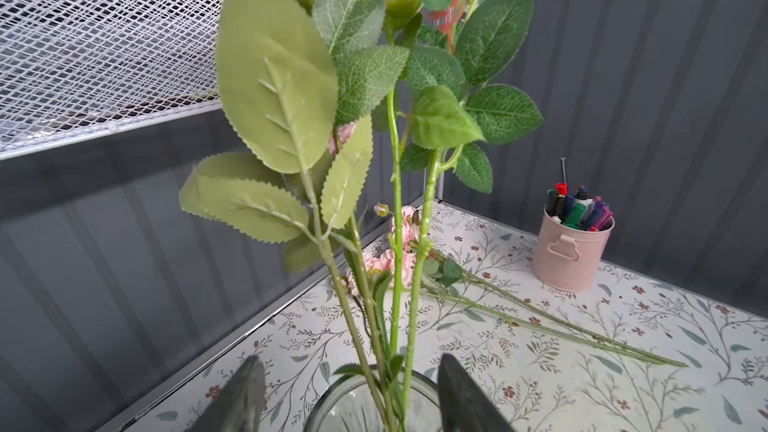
The gripper is lined up with the pale pink bloom at (x=346, y=130) once it moves 0.1 centimetres left and 5.2 centimetres up.
The three-part move needed to put the fingertips on the vase is 0.3 centimetres left, 11.0 centimetres down and 4.0 centimetres forward.
Measured along the approach axis, the fingertips are short of the pale pink bloom at (x=346, y=130) by 7.7 centimetres.
